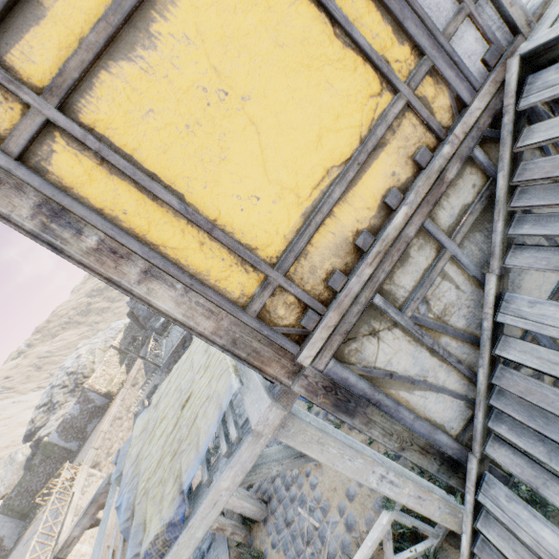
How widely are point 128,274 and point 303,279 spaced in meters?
1.26

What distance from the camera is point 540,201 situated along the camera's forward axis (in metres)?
2.43

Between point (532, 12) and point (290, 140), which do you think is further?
point (532, 12)

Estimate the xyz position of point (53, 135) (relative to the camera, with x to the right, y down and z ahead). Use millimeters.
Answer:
(-1360, -872, 1782)

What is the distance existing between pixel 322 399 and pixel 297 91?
2.40m

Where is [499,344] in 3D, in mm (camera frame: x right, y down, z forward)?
(1992, 584, 2847)

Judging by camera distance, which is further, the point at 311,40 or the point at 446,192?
the point at 446,192

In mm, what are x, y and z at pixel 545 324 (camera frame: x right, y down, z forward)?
(2068, 345, 2449)

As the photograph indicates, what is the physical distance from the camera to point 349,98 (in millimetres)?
2296

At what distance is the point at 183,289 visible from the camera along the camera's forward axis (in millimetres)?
2157

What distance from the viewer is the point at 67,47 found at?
1731 mm

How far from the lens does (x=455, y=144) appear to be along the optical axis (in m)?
2.58

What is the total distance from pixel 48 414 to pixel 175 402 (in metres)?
43.7

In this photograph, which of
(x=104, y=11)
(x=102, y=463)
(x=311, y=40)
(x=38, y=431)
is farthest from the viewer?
(x=38, y=431)

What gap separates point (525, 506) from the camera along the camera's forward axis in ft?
8.99

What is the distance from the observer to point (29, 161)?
1768 mm

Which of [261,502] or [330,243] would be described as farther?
[261,502]

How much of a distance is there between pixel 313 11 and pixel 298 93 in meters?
0.56

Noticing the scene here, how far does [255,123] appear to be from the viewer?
212 centimetres

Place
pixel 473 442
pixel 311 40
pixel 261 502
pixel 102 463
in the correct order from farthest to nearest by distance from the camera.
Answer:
pixel 102 463, pixel 261 502, pixel 473 442, pixel 311 40

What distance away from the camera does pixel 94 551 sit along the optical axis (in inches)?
144

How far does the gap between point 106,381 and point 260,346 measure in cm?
3676

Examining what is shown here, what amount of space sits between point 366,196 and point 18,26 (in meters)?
2.45
